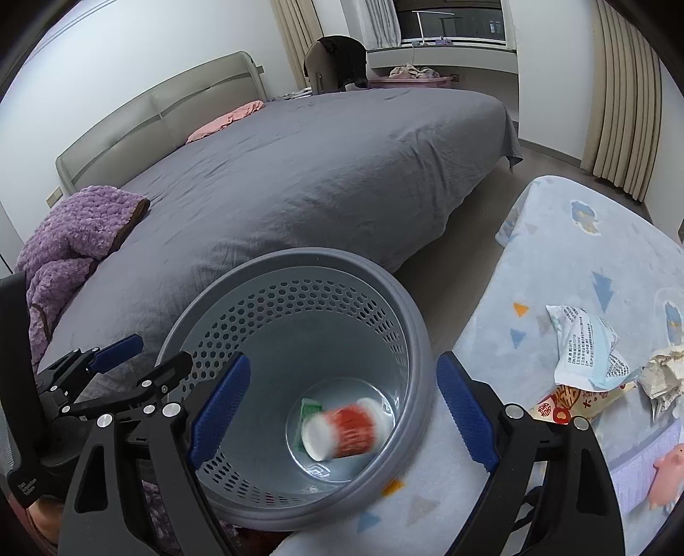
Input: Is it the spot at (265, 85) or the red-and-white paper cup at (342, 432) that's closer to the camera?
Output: The red-and-white paper cup at (342, 432).
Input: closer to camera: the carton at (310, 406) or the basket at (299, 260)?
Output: The basket.
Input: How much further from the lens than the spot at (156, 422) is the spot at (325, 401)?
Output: 0.36 m.
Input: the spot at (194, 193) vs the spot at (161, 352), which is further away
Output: The spot at (194, 193).
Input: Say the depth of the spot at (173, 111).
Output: 1.39 m.
